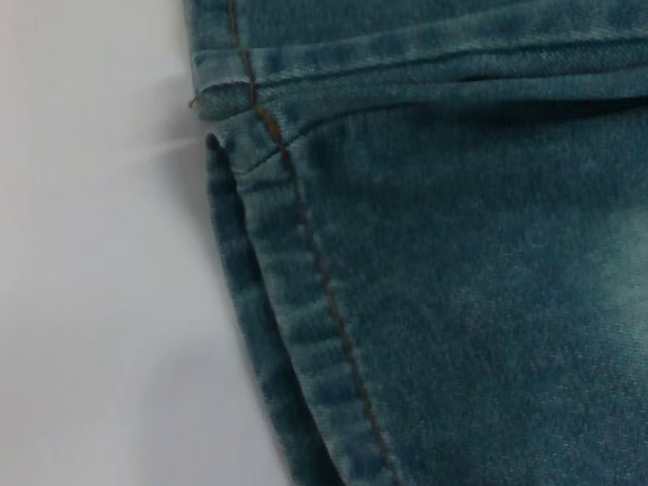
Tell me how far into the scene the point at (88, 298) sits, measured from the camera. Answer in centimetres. 22.7 centimeters.
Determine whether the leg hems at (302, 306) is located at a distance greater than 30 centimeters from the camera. Nope.
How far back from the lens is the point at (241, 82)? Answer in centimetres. 22.1 centimeters.
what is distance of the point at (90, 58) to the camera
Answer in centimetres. 24.8 centimeters.
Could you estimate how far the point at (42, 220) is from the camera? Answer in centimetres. 23.4 centimeters.
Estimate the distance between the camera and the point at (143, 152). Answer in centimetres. 23.9 centimeters.
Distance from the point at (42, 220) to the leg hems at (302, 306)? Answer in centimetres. 8.1 centimeters.
